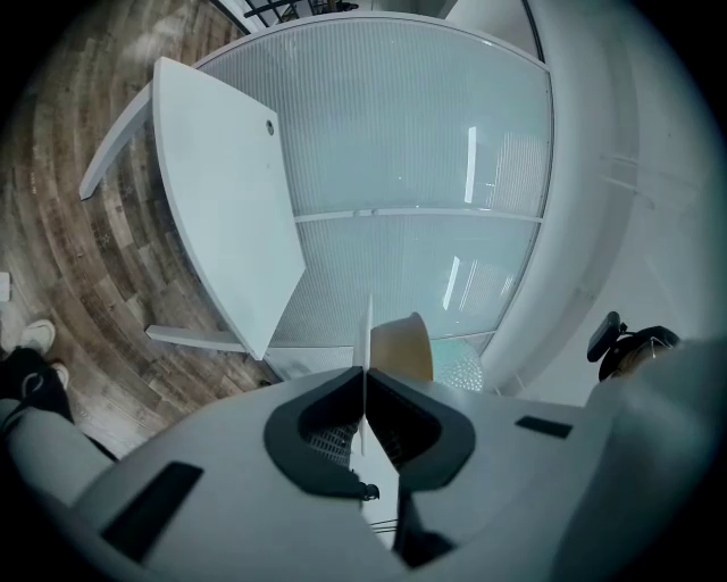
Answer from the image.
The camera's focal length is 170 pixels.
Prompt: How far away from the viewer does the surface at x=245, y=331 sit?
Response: about 42.4 centimeters

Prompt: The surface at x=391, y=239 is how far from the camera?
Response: about 97.2 centimeters

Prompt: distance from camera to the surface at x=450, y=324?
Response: about 139.5 centimeters

